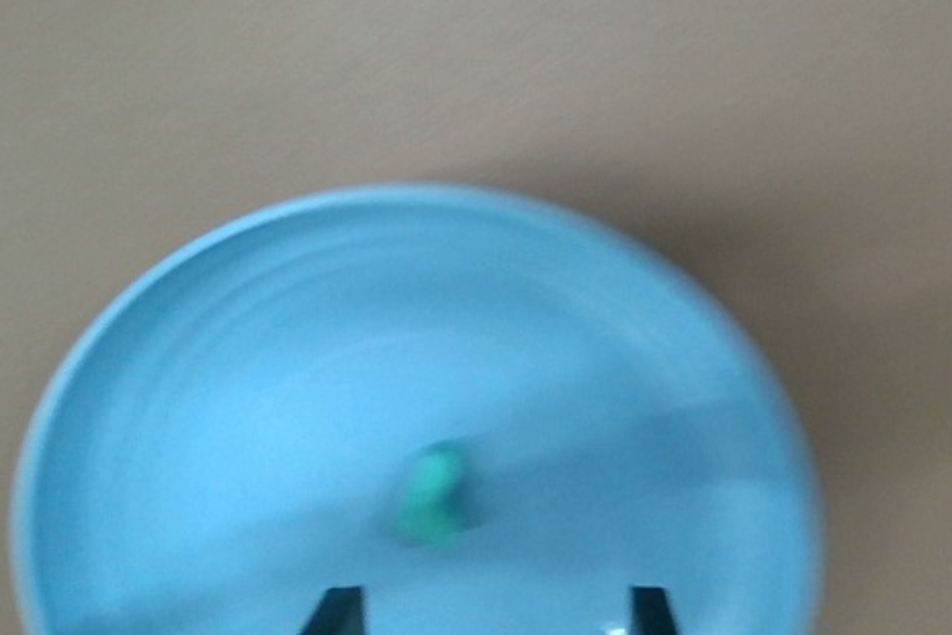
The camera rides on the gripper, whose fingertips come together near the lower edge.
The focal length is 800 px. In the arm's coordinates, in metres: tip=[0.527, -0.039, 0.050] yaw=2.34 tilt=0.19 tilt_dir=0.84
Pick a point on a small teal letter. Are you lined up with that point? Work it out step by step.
Small teal letter: pixel (430, 496)
Spot straight below the gripper: (503, 502)
Gap right in the picture ≈ -0.019 m
Gap up in the picture ≈ 0.005 m
Picture right, in the arm's axes = (cos(yaw), sin(yaw)) = (cos(2.34), sin(2.34)) = (-0.696, 0.718)
Picture up, in the arm's axes = (-sin(yaw), cos(yaw)) = (-0.718, -0.696)
Move = gap right × picture right + gap up × picture up = -0.019 × (-0.696, 0.718) + 0.005 × (-0.718, -0.696) = (0.010, -0.017) m
New position = tip + move = (0.527, -0.039) + (0.010, -0.017) = (0.537, -0.056) m
Distance to move = √(0.010² + (-0.017)²) = 0.01972 m
Lined up (within 0.02 m)? 0.01972 < 0.02, so yes
